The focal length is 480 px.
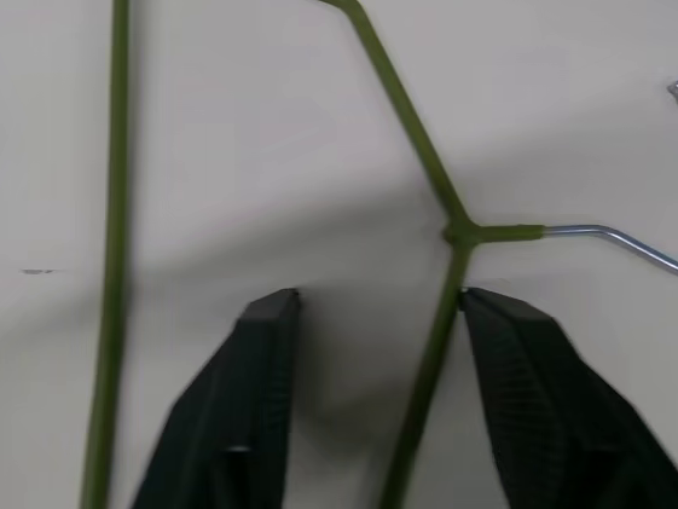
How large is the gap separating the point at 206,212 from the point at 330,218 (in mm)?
28

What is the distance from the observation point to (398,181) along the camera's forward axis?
114 millimetres

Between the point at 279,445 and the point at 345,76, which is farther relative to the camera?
the point at 345,76

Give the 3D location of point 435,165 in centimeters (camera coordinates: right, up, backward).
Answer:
(2.3, 2.1, -11.2)

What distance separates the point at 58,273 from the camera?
9.9 cm

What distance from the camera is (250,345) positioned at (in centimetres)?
7.4

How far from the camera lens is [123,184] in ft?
0.348

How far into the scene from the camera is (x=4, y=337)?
0.095m

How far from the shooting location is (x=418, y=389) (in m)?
0.100

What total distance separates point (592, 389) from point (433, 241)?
51mm

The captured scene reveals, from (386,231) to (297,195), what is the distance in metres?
0.022

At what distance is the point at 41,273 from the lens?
10.0 centimetres

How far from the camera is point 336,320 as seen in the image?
0.338 ft

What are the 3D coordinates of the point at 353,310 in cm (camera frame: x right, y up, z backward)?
(0.3, -1.2, -10.4)

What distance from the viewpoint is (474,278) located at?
0.355 feet

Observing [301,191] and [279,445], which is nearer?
[279,445]

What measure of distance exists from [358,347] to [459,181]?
4.7 cm

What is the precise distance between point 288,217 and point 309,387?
3.8cm

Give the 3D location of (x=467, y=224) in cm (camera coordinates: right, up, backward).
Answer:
(2.9, 0.7, -10.9)

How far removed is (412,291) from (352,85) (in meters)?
0.055
